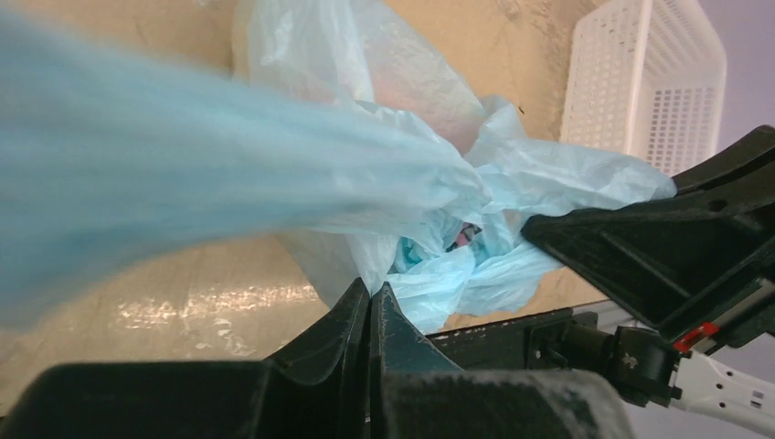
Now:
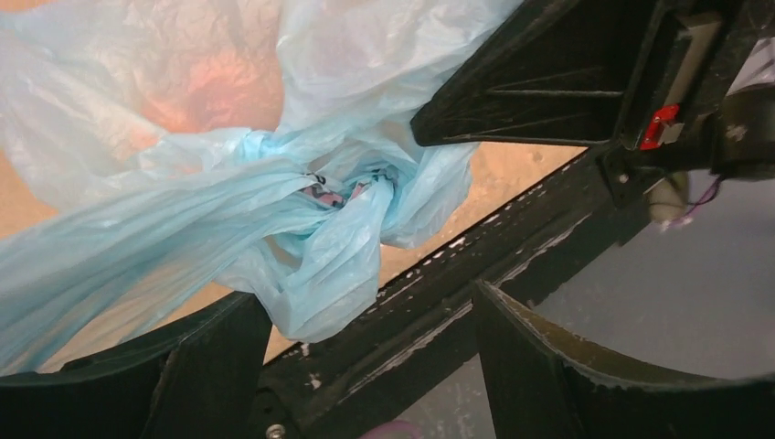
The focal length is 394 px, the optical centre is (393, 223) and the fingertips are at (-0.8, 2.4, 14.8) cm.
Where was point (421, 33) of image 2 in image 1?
[615, 177]
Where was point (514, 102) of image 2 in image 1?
[610, 255]
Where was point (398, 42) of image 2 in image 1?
[589, 172]
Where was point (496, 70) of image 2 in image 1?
[623, 225]
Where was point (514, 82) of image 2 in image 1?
[623, 241]
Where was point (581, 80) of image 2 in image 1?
[663, 271]
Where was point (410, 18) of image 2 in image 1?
[600, 164]
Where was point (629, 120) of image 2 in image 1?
[679, 318]
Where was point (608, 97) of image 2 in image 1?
[678, 293]
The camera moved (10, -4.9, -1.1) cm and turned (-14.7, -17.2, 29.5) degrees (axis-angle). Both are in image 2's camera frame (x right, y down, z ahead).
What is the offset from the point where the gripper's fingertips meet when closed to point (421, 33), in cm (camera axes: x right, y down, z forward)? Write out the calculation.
Same point in image 1: (615, 177)
Lens distortion: small
Without the rotation = (615, 177) rotated by (14.7, 17.2, -29.5) degrees = (737, -143)
Disparity in x = 737 - 421 = 316 px
Pixels from centre = 737 - 393 = 344 px
Depth = (focal length × move right - pixels from centre × move ahead) / disparity = (394 × 10 - 344 × (-1.1)) / 316 = (3940 - (-378.4)) / 316 = 4318.4 / 316 = 13.7 cm
Right of the camera = (x - centre x) × depth / focal length = (421 - 393) × 13.7 / 394 = 1.0 cm
Down from the camera = (y - centre y) × depth / focal length = (33 - 223) × 13.7 / 394 = -6.6 cm
From the fingertips = (right, down, depth) - fingertips = (1.0, -6.6, 13.7) - (-0.8, 2.4, 14.8) = (1.8, -9.0, -1.1) cm
Between the fingers? no
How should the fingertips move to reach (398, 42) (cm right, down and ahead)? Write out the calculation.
Same point in image 1: (589, 172)
Lens distortion: small
Without the rotation = (589, 172) rotated by (14.7, 17.2, -29.5) degrees = (695, -122)
Disparity in x = 695 - 398 = 297 px
Pixels from centre = 695 - 393 = 302 px
Depth = (focal length × move right - pixels from centre × move ahead) / disparity = (394 × 10 - 302 × (-1.1)) / 297 = (3940 - (-332.2)) / 297 = 4272.2 / 297 = 14.4 cm
Right of the camera = (x - centre x) × depth / focal length = (398 - 393) × 14.4 / 394 = 0.2 cm
Down from the camera = (y - centre y) × depth / focal length = (42 - 223) × 14.4 / 394 = -6.6 cm
From the fingertips = (right, down, depth) - fingertips = (0.2, -6.6, 14.4) - (-0.8, 2.4, 14.8) = (1.0, -9.0, -0.4) cm
Between the fingers? no
